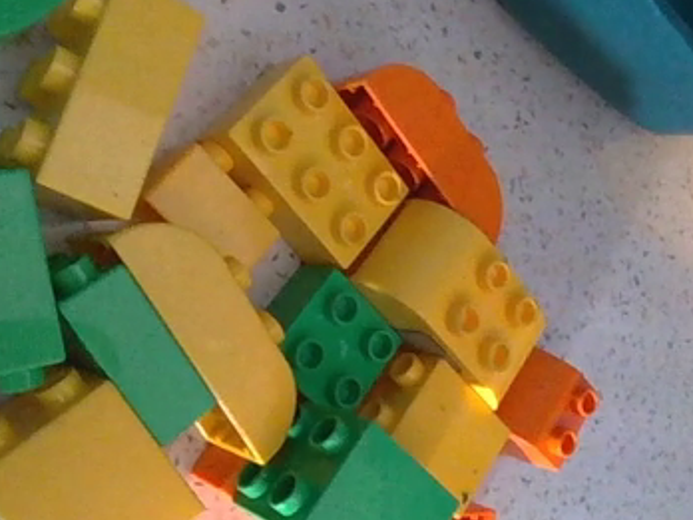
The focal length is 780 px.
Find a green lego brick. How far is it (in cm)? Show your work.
Position in the image: (118, 333)
Edge pixels: (63, 255), (183, 431)
Size in the image = √((183 - 63)² + (431 - 255)²) = 213 px
Real size ≈ 4.5 cm
Distance from the camera = focal length × real size / size in the image = 780 × 4.5 / 213 = 16.5 cm
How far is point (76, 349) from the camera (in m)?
0.159
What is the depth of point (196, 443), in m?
0.205
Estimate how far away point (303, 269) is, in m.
0.219
